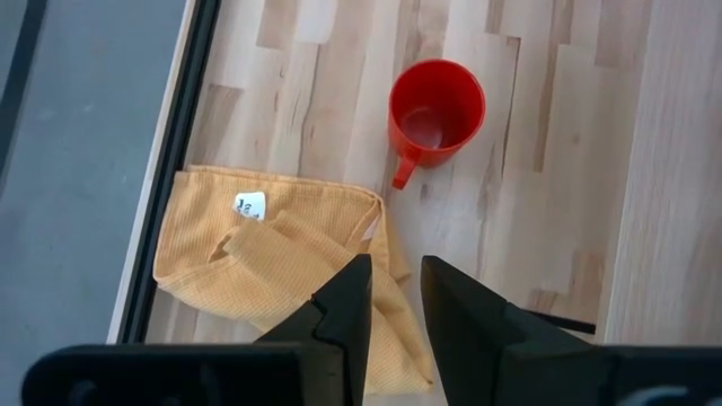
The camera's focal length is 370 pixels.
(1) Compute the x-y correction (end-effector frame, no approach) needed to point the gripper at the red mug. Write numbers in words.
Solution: Seven centimetres to the right, then three centimetres up.
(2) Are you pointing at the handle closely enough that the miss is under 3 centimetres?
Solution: No.
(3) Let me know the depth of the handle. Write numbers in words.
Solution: Thirty-six centimetres.
